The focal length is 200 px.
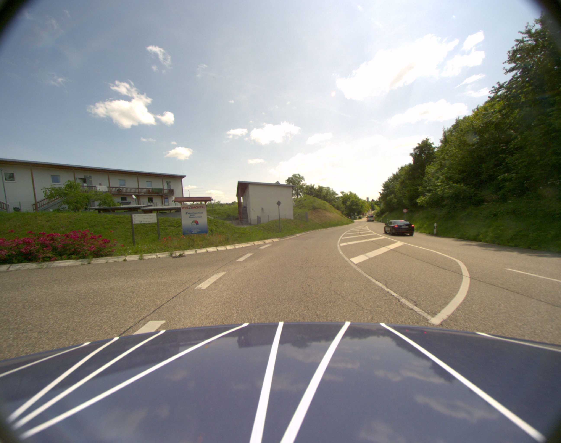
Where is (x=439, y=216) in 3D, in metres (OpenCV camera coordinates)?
(16.95, -0.75, 21.15)

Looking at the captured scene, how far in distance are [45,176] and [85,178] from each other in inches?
150

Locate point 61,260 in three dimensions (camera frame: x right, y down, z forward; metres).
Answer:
(-7.91, 1.33, 7.07)

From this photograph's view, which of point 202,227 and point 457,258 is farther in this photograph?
point 202,227

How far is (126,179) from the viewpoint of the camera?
32680 mm

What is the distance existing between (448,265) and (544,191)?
10654mm

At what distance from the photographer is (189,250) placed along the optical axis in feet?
31.2

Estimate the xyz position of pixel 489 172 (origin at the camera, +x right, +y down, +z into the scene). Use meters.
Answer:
(16.20, -4.01, 15.40)

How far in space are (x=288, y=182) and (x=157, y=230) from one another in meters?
55.4

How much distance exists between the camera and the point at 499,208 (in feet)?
45.0

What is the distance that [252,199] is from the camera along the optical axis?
29914mm

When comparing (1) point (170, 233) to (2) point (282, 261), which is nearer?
(2) point (282, 261)

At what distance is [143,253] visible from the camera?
850cm

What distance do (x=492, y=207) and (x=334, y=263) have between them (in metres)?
15.1

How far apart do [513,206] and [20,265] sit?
2468 centimetres

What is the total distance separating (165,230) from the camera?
1215 centimetres

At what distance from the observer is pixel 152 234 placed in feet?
38.0

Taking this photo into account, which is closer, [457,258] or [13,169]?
[457,258]

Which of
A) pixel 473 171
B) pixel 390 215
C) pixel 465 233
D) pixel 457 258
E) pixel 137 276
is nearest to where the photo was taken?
pixel 137 276

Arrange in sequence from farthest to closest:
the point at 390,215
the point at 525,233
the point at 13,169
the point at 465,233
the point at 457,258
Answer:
1. the point at 390,215
2. the point at 13,169
3. the point at 465,233
4. the point at 525,233
5. the point at 457,258

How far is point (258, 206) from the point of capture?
30163mm

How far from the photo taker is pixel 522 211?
38.2 ft

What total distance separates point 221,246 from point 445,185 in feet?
69.5
